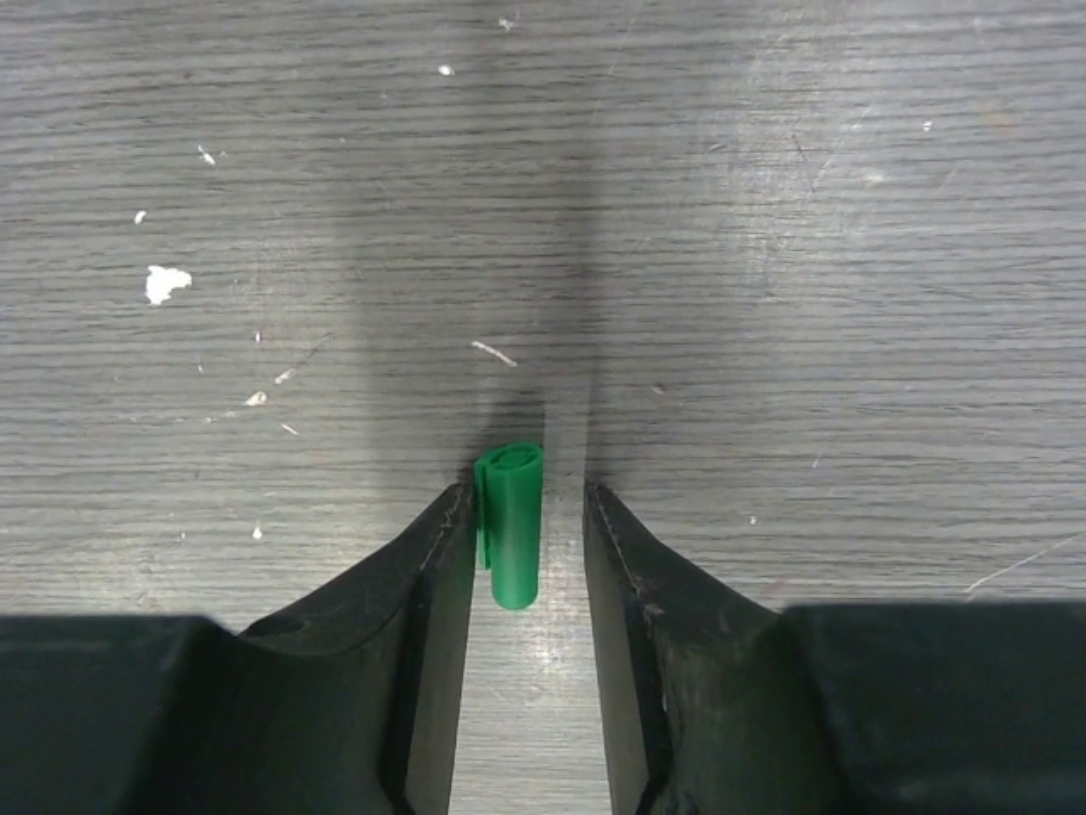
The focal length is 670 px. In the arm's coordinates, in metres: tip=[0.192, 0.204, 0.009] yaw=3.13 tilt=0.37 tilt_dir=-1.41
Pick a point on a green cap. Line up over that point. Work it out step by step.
Green cap: pixel (511, 547)
Spot straight below the gripper: (524, 495)
Offset right in the picture ≈ -0.002 m
Offset up in the picture ≈ -0.007 m
Picture right, in the arm's axes = (cos(yaw), sin(yaw)) = (cos(3.13), sin(3.13)) = (-1.000, 0.012)
Picture up, in the arm's axes = (-sin(yaw), cos(yaw)) = (-0.012, -1.000)
Move = offset right × picture right + offset up × picture up = -0.002 × (-1.000, 0.012) + (-0.007) × (-0.012, -1.000) = (0.002, 0.007) m
Target = tip + move = (0.192, 0.204) + (0.002, 0.007) = (0.194, 0.211) m
Distance to move = √(0.002² + 0.007²) = 0.007 m
Lined up before the move (within 0.02 m)? 0.007 < 0.02, so yes
